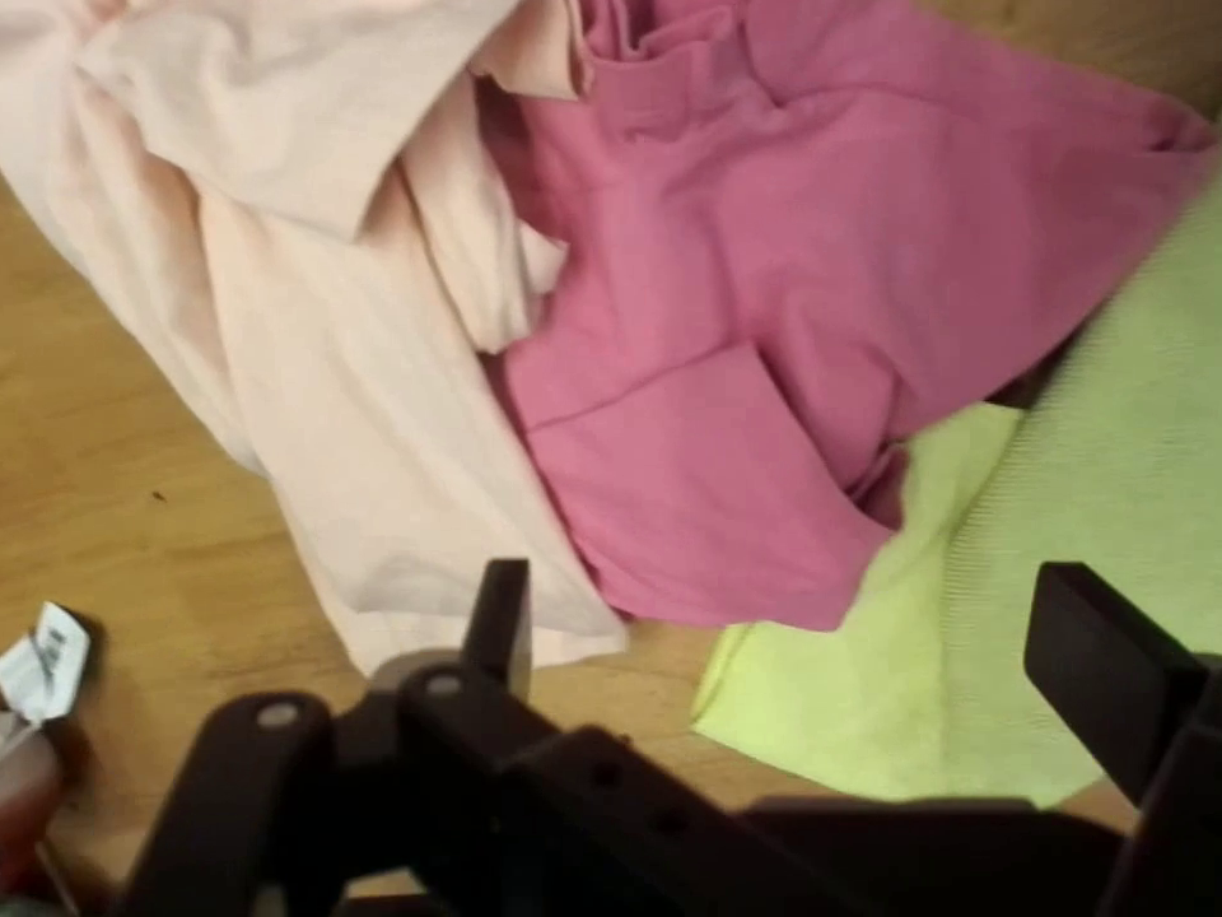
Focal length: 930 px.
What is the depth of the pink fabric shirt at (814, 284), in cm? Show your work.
True span ≈ 13.2 cm
Opposite edges: (589, 96), (961, 407)
Span in the image = sqrt((961 - 589)^2 + (407 - 96)^2) = 485 px
Depth = focal length * true span / span in the image = 930 * 13.2 / 485 = 25.3 cm
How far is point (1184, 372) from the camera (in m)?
0.253
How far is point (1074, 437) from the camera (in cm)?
26.5
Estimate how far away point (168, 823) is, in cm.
9.0
